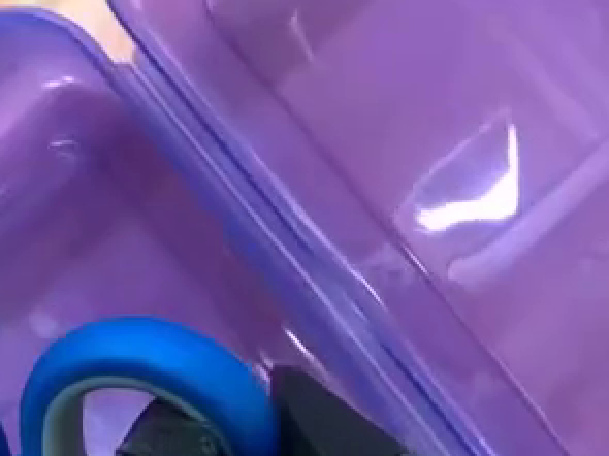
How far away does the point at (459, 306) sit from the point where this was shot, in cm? Seen from the camera, the point at (459, 306) lies at a depth of 17.7 cm.
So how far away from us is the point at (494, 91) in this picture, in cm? The distance from the camera to the point at (494, 91) is 17.4 cm.
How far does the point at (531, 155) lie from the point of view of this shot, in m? The point at (531, 155) lies at roughly 0.176 m from the camera.
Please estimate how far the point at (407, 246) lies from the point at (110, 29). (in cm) Taking depth into account, the point at (407, 246) and the point at (110, 29) are 9.4 cm apart.
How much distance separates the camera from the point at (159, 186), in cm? The estimated depth of the point at (159, 186) from the camera is 17.1 cm.
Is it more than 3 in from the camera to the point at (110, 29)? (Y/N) Y
